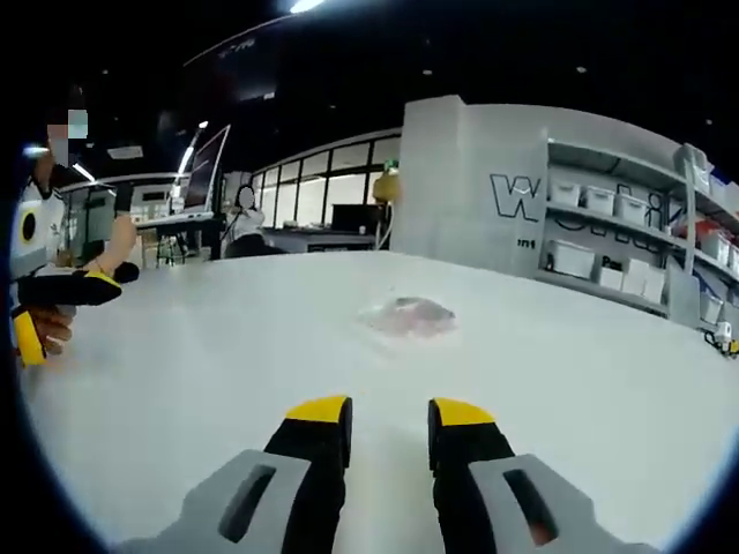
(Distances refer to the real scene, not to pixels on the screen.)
Pixel <576, 248> lies at a distance from pixel <350, 260> of about 194.9 centimetres.
The scene depth at pixel <308, 443> is 6.4 centimetres.
Relative to the camera, pixel <553, 129> sits at a depth of 174.1 centimetres.
In the real scene, pixel <409, 201> and pixel <273, 446> are separated by 281.9 centimetres, point to point.
The distance of pixel <416, 457> from pixel <308, 443> is about 7.5 centimetres.
Pixel <273, 446> has a depth from the camera of 6.0 centimetres.
Pixel <416, 457> appears at a camera distance of 11.0 centimetres.
